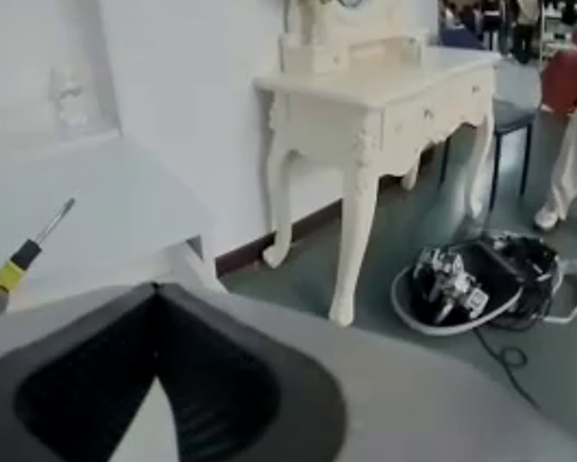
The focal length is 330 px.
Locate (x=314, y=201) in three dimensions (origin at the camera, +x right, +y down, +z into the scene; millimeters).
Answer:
(119, -129, 1552)

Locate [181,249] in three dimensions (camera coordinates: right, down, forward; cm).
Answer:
(-13.4, 2.8, 42.1)

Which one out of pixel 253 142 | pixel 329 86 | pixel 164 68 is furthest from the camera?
pixel 253 142

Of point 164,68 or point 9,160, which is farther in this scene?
point 164,68

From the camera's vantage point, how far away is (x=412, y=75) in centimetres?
100.8

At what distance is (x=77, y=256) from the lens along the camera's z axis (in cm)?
31.7

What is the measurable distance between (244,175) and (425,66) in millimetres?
760

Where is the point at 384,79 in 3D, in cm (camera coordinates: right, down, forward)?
(31.2, -43.2, 96.1)

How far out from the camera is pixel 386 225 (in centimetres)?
173.3

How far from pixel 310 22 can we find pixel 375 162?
1.773 ft

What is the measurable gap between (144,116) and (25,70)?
1.183ft

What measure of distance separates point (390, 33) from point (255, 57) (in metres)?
0.690

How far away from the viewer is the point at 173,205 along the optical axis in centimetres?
41.1

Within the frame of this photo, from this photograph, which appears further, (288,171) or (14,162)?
(288,171)

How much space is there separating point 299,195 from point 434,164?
4.056 feet

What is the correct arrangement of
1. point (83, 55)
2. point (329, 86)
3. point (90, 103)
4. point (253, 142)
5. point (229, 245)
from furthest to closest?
point (229, 245) → point (253, 142) → point (329, 86) → point (90, 103) → point (83, 55)

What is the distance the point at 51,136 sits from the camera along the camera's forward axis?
1.913ft

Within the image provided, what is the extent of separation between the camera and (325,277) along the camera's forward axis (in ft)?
4.715

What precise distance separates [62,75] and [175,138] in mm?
417

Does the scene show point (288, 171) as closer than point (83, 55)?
No

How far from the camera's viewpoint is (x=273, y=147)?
3.767ft

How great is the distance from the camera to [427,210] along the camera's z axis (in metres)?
1.852

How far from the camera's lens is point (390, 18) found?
1319 millimetres
